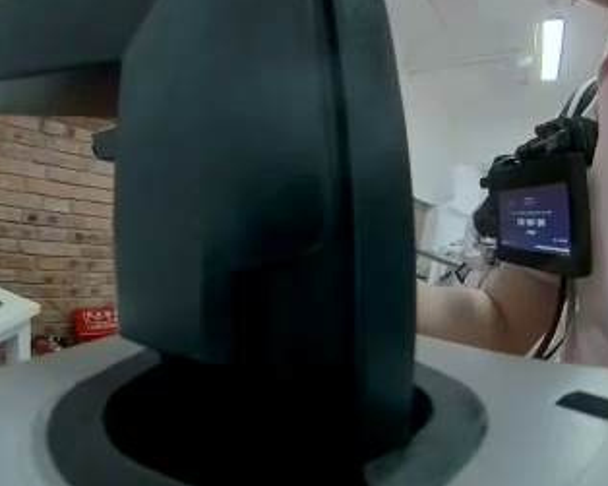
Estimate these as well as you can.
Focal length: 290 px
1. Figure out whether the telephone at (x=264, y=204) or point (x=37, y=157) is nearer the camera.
The telephone at (x=264, y=204).
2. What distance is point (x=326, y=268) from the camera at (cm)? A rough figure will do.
7 cm.
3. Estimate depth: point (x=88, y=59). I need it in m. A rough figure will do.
0.06 m.
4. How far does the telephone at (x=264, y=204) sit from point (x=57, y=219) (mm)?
1246 mm.
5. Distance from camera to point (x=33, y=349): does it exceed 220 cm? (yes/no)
No.
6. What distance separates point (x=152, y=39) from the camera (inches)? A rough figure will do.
2 in.
